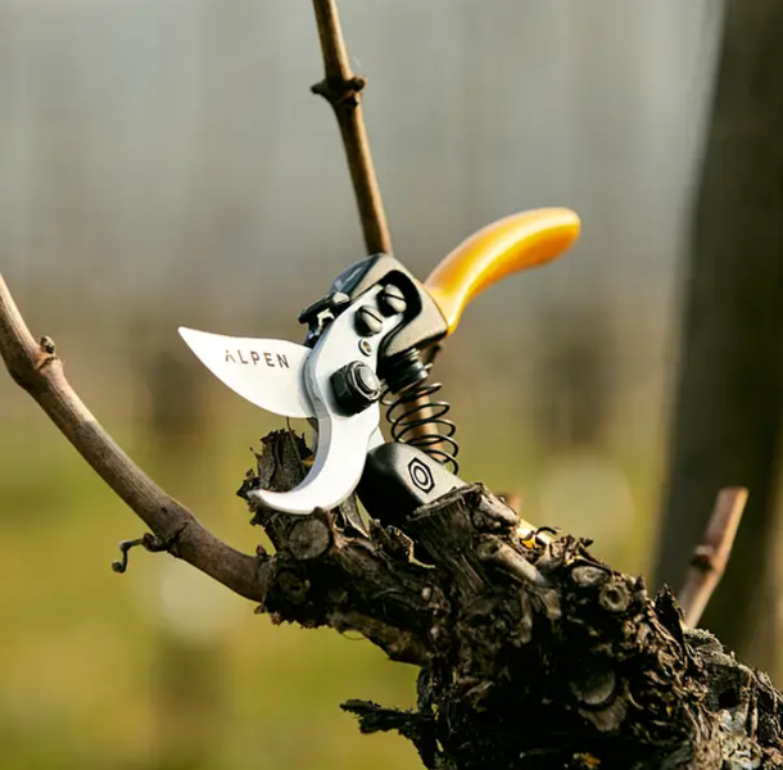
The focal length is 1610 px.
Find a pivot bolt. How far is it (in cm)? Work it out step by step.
Location: (356, 386)
Endpoints: (356, 361), (356, 413)
Apparent size = 413 - 361 = 52 px
Real size ≈ 1.6 cm
Depth = focal length * real size / apparent size = 1610 * 1.6 / 52 = 49.5 cm
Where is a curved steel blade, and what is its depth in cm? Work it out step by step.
Location: (331, 421)
Endpoints: (311, 511), (367, 293)
Apparent size = sqrt((367 - 311)^2 + (511 - 293)^2) = 225 px
Real size ≈ 6.7 cm
Depth = focal length * real size / apparent size = 1610 * 6.7 / 225 = 47.9 cm
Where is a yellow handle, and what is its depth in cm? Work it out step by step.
Location: (499, 256)
Endpoints: (431, 295), (573, 212)
Apparent size = sqrt((573 - 431)^2 + (295 - 212)^2) = 164 px
Real size ≈ 6.1 cm
Depth = focal length * real size / apparent size = 1610 * 6.1 / 164 = 59.9 cm
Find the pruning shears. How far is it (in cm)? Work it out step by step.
Location: (376, 366)
Endpoints: (249, 497), (561, 208)
Apparent size = sqrt((561 - 249)^2 + (497 - 208)^2) = 425 px
Real size ≈ 13.2 cm
Depth = focal length * real size / apparent size = 1610 * 13.2 / 425 = 50.0 cm
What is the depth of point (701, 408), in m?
0.811
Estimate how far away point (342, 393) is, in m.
0.482
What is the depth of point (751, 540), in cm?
80.4
